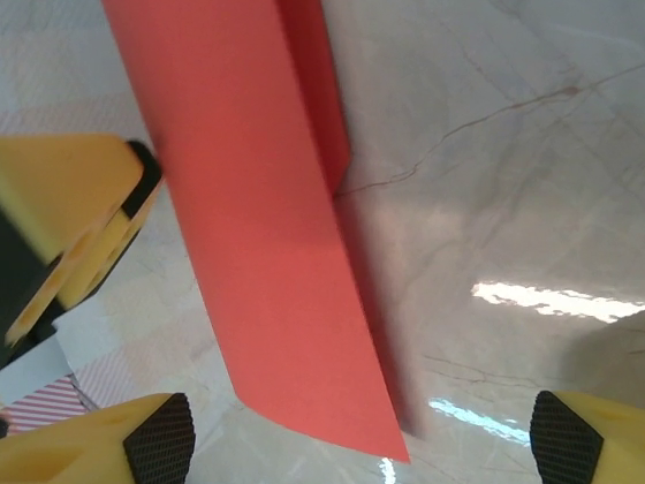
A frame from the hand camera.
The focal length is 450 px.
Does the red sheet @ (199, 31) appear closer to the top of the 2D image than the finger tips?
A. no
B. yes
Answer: B.
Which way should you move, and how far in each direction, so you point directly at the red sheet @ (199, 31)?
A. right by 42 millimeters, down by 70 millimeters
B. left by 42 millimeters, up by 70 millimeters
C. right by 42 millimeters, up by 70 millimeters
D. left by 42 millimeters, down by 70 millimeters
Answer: B.
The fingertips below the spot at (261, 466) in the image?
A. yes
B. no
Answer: B.
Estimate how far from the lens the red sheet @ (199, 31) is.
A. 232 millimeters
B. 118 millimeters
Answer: B.
